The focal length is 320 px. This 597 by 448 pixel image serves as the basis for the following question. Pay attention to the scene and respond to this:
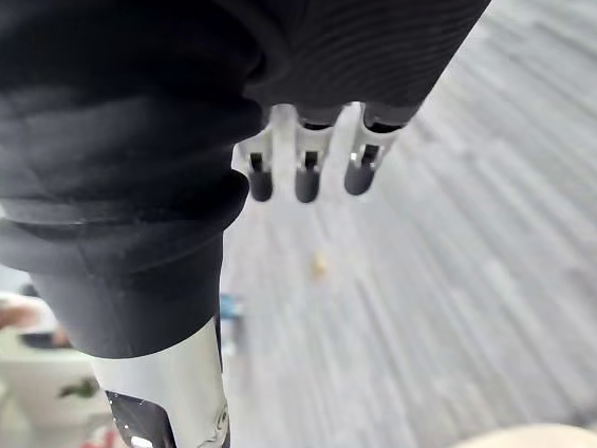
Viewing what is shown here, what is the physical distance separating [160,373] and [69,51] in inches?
2.92

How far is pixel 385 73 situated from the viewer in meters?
0.073

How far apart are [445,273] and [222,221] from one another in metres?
0.829

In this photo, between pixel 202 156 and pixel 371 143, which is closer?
pixel 202 156

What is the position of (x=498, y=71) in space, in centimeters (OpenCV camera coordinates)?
(53.8, -41.1, 86.8)

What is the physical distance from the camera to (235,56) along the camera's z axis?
5.2cm

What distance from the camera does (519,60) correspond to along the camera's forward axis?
0.844 m

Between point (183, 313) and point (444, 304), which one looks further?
point (444, 304)

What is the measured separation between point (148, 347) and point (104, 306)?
0.055 ft

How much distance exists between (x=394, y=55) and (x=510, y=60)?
1039mm

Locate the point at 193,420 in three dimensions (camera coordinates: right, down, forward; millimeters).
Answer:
(-32, 61, 96)

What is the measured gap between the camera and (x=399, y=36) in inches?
2.49

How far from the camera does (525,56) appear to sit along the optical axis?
0.837 metres

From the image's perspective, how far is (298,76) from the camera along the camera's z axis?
0.071m

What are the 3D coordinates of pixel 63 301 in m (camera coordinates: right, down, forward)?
(-0.048, 0.016, 0.065)

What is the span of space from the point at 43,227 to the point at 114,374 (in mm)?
45

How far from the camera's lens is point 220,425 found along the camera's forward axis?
11.4 centimetres

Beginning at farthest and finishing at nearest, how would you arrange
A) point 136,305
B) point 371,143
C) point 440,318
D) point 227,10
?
point 440,318 → point 371,143 → point 136,305 → point 227,10

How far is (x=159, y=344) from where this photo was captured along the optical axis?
0.077m

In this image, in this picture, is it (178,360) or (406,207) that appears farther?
(406,207)

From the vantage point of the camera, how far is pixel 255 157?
19.4 centimetres

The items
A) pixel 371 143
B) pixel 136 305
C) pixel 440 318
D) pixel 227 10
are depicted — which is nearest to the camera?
pixel 227 10

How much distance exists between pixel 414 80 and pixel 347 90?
1.6 centimetres
